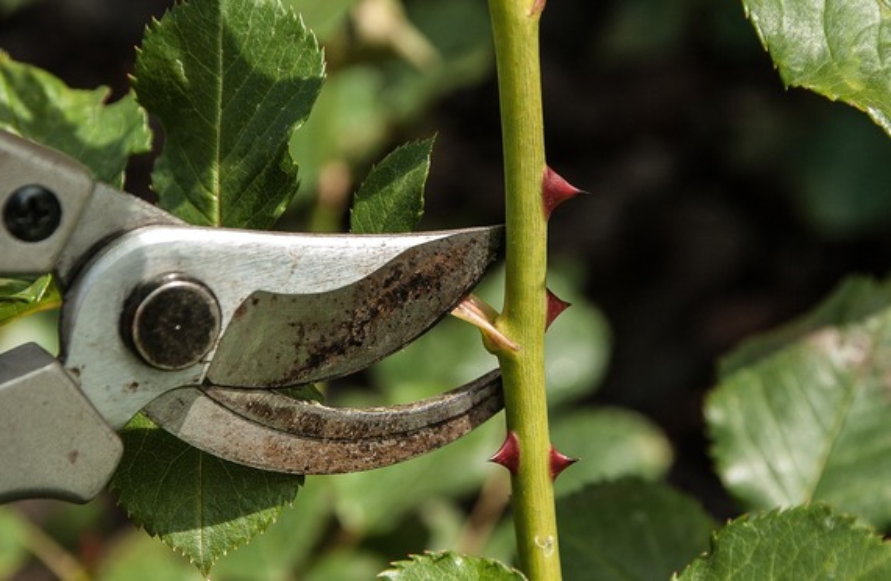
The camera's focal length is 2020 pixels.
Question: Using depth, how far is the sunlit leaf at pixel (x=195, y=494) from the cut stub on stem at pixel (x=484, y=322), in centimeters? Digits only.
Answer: 5.4

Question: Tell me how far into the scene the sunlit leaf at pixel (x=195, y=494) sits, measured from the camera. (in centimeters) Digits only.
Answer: 31.7

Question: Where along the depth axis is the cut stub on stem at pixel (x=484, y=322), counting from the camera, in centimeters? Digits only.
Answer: 30.7

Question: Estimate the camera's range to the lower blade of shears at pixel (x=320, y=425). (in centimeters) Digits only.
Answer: 31.5

